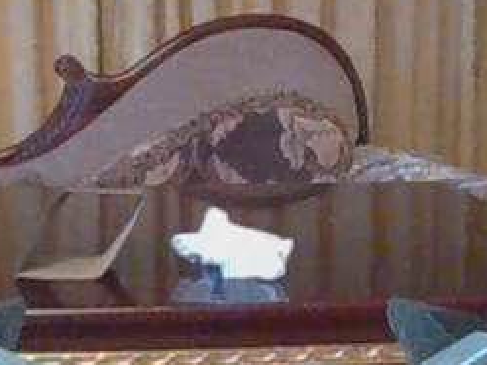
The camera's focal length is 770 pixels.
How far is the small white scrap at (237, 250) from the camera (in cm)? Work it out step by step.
Real size ≈ 6.9 cm
Edges: (195, 232), (284, 270)
Size in the image = √((284 - 195)² + (270 - 232)²) = 97 px
Distance = focal length · real size / size in the image = 770 · 6.9 / 97 = 54.8 cm
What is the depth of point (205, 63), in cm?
204.8
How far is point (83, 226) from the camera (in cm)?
66.2
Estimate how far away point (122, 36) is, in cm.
256.4
